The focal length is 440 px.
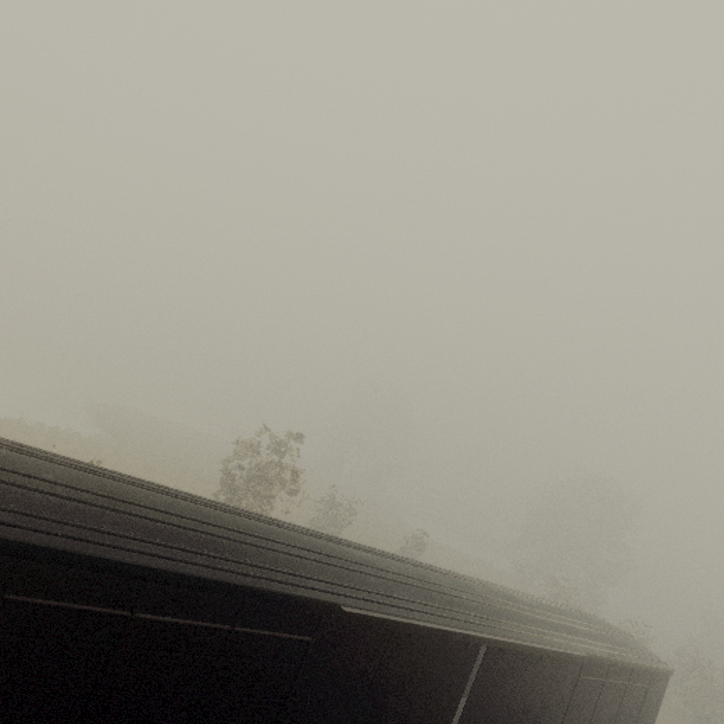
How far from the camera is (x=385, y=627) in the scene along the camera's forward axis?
6967 mm

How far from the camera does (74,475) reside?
609 centimetres

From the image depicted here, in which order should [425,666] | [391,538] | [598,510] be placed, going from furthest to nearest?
[598,510] > [391,538] > [425,666]

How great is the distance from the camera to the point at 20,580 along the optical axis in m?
4.44

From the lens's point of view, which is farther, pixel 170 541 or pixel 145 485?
pixel 145 485

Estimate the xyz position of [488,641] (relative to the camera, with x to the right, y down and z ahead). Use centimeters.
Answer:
(239, 533, 837)

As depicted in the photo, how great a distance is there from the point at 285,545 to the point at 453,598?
13.6 feet

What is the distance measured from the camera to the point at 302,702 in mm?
6453

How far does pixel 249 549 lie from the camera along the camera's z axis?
664 centimetres

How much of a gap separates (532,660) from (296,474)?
36.7ft

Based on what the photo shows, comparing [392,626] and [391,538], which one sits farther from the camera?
[391,538]

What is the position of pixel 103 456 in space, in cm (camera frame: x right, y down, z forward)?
(-1619, 600, 2713)

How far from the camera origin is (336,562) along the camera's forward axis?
7884 millimetres

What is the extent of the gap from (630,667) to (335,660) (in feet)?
32.0

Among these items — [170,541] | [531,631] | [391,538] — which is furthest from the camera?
[391,538]

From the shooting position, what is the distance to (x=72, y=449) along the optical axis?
970 inches

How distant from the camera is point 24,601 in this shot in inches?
175

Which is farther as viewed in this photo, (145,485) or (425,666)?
(425,666)

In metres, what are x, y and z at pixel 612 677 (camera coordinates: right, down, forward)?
(6.44, 8.18, 11.46)

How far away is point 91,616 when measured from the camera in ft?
15.8
